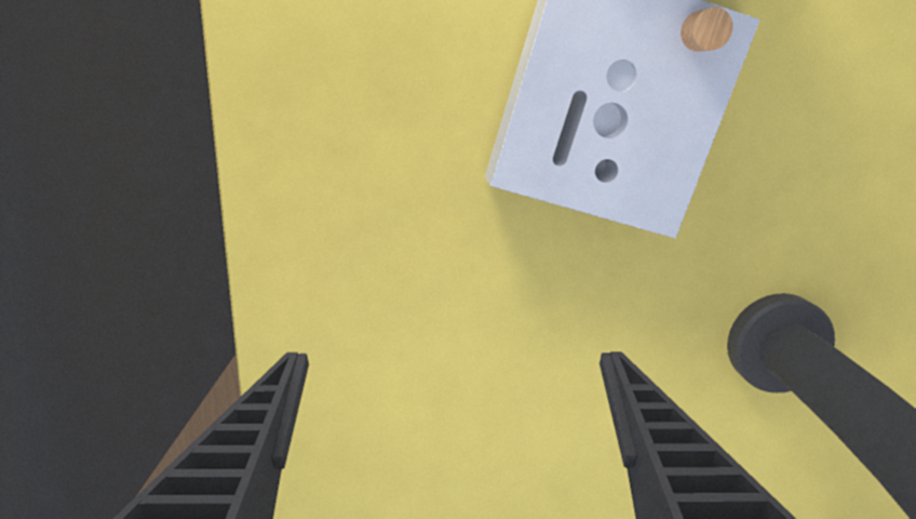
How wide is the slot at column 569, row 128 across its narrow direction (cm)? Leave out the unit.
1.1
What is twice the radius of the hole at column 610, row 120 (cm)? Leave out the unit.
2.6
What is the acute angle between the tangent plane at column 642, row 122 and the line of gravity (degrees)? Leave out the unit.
90
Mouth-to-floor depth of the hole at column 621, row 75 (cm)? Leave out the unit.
0.6
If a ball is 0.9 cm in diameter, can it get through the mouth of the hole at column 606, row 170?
yep
